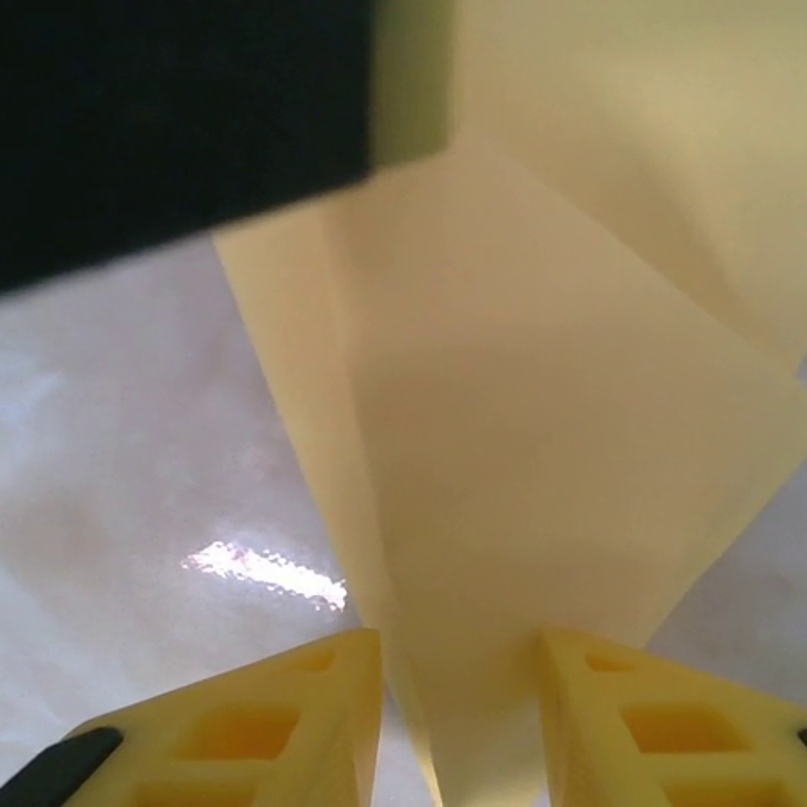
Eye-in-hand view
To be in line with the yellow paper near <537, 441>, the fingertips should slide 0.011 m to the right.
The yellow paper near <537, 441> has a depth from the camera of 0.097 m.
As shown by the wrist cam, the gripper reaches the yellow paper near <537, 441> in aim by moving up.
